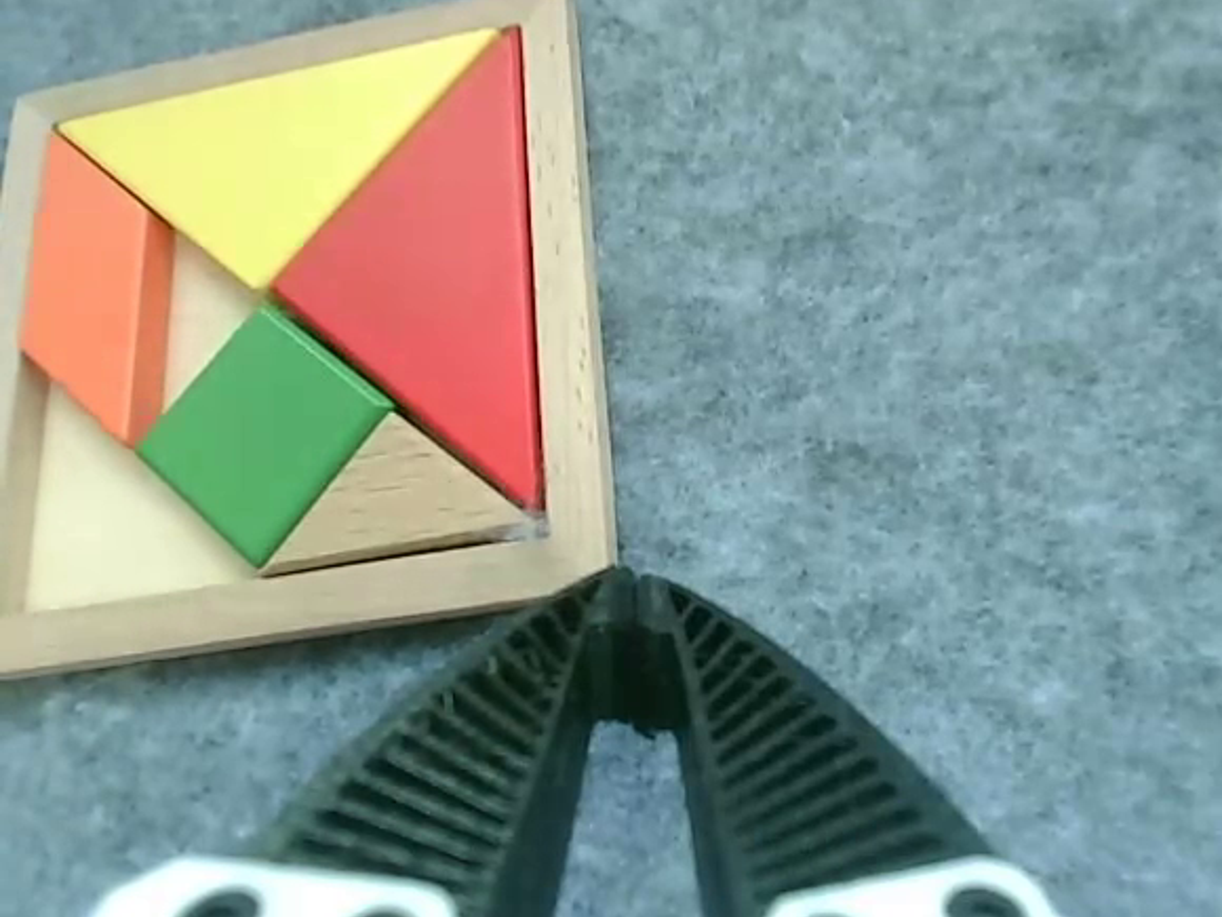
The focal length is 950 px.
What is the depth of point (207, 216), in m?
0.176
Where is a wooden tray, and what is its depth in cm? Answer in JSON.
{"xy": [565, 289], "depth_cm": 15.9}
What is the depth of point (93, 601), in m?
0.163
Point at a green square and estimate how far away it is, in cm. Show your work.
Pixel: (264, 426)
Edges: (196, 509), (328, 353)
Apparent span = sqrt((328 - 196)**2 + (509 - 353)**2) = 204 px
Real span ~ 3.3 cm
Distance = focal length * real span / apparent span = 950 * 3.3 / 204 = 15.4 cm
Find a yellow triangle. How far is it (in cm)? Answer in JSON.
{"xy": [277, 144], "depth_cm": 17.8}
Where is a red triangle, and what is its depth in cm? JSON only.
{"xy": [432, 289], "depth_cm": 16.3}
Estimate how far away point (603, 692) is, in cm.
11.5
